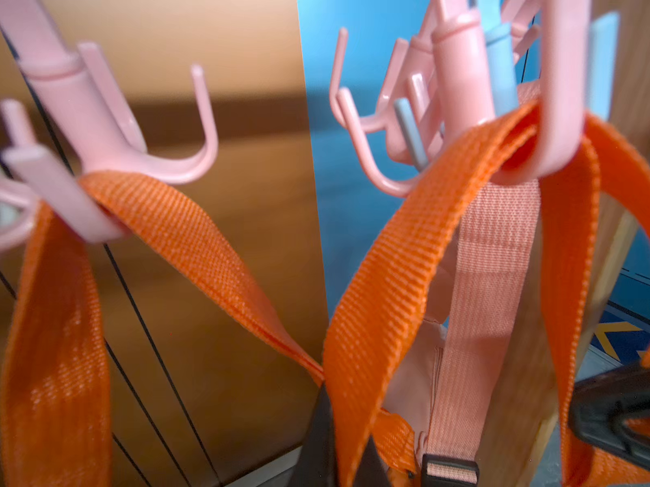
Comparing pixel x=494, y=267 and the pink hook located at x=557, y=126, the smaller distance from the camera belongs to the pink hook located at x=557, y=126.
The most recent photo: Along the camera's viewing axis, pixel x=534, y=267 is 14.8 centimeters out.
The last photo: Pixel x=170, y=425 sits 35.6 centimeters from the camera.
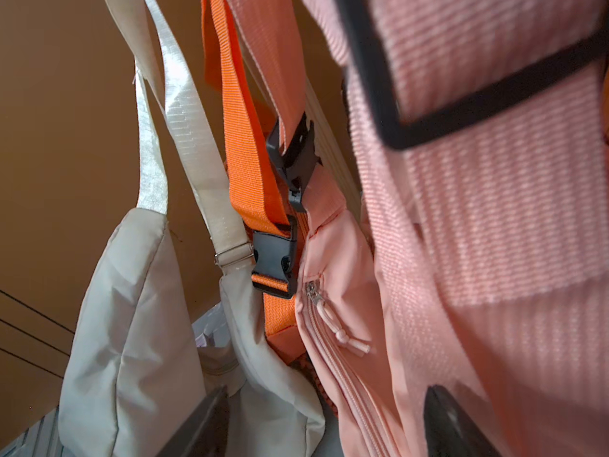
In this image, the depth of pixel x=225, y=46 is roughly 19.1 centimeters.
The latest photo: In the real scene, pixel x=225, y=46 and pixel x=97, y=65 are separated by 30.3 centimeters, point to point.
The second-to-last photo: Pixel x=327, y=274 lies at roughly 35.9 centimeters from the camera.
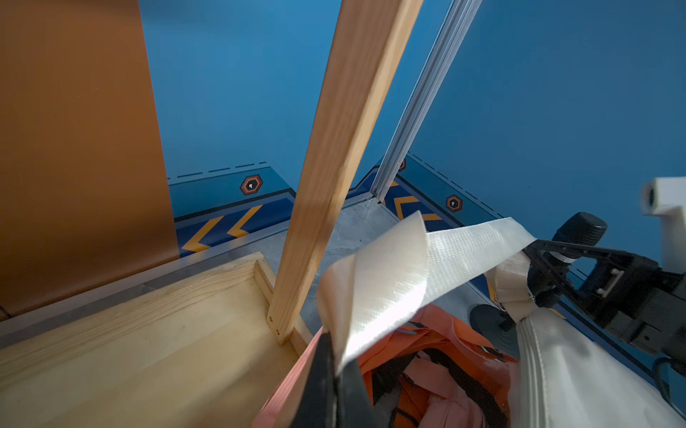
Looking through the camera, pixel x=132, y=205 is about 33.8 centimeters away.
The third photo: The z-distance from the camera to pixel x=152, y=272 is 41.1 centimeters.
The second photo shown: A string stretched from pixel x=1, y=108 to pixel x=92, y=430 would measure 35.5 centimeters.
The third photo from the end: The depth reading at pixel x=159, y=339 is 30.6 centimeters.
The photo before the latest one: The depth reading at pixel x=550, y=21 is 4.6 centimeters.
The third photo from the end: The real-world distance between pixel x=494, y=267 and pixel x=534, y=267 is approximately 2.2 centimeters.
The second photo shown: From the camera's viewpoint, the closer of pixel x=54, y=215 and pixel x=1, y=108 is pixel x=1, y=108.
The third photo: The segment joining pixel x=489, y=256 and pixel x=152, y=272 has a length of 49.6 centimeters.
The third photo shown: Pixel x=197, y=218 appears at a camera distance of 42.6 centimeters.
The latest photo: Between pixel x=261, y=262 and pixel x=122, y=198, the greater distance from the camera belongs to pixel x=261, y=262.
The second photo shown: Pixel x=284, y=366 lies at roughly 30.7 centimeters from the camera.
